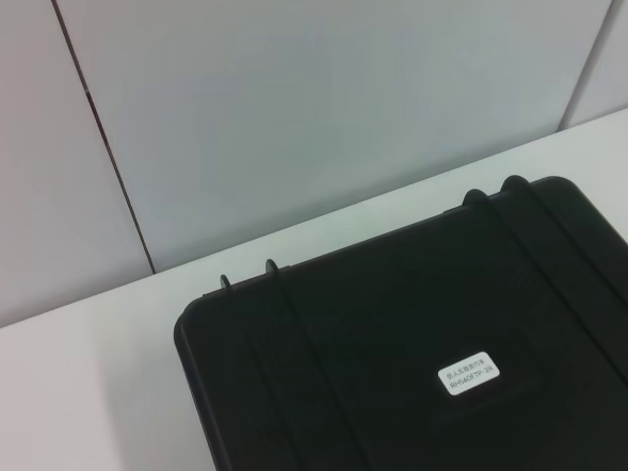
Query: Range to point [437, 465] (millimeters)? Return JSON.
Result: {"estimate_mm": 300}
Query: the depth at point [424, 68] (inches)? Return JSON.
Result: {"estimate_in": 17.5}
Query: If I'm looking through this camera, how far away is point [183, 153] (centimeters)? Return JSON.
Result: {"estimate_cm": 40.8}
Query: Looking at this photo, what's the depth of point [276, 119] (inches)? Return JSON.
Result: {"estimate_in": 16.5}
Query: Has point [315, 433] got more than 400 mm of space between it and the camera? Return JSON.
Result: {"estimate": false}
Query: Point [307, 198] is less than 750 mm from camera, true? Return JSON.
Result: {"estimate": true}
